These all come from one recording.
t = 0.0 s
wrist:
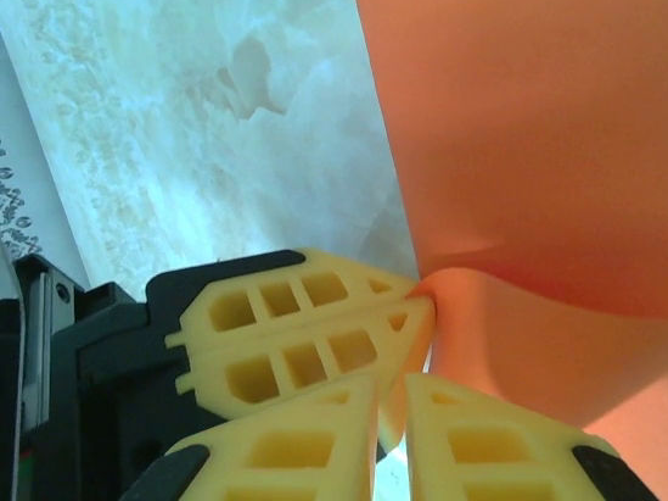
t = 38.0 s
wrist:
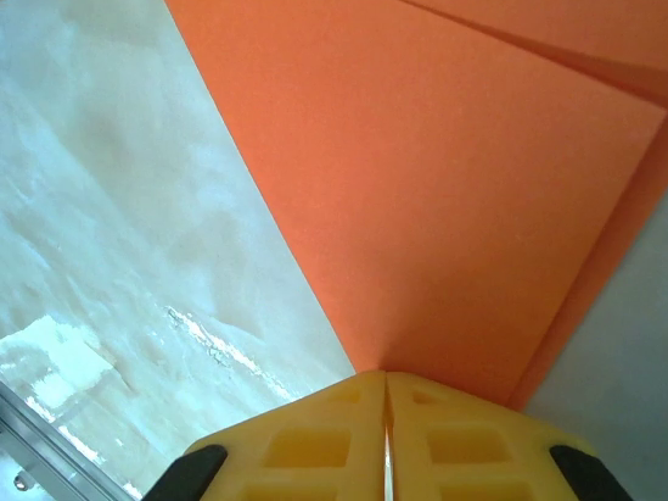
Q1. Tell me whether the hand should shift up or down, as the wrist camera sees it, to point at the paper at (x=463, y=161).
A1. Up

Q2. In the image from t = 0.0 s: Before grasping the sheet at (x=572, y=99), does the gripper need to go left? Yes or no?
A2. No

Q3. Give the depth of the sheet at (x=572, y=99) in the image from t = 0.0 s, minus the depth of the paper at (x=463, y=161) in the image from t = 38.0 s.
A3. 0.024 m

